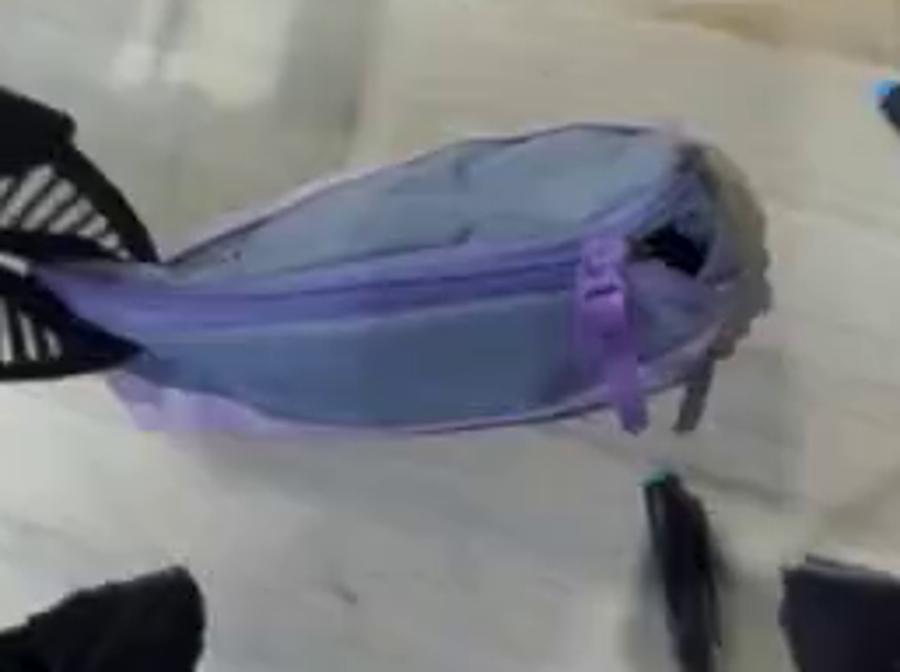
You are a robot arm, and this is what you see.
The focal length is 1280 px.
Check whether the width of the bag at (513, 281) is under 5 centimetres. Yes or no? No.
